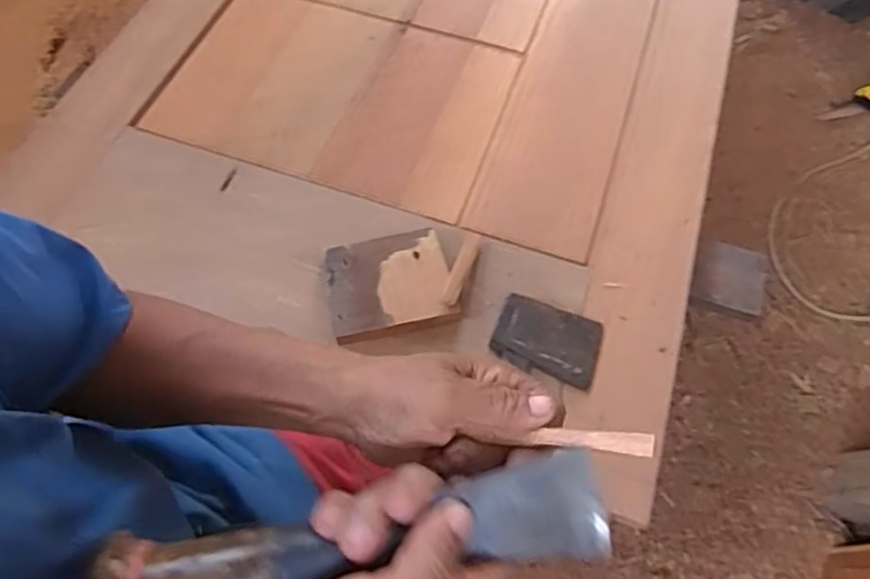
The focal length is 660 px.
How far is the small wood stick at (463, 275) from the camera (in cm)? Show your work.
Endpoints: (478, 235), (446, 307)
Actual size ≈ 8.5 cm
Size in pixels = √((478 - 446)² + (307 - 235)²) = 79 px
Depth = focal length × actual size / size in pixels = 660 × 8.5 / 79 = 71.0 cm
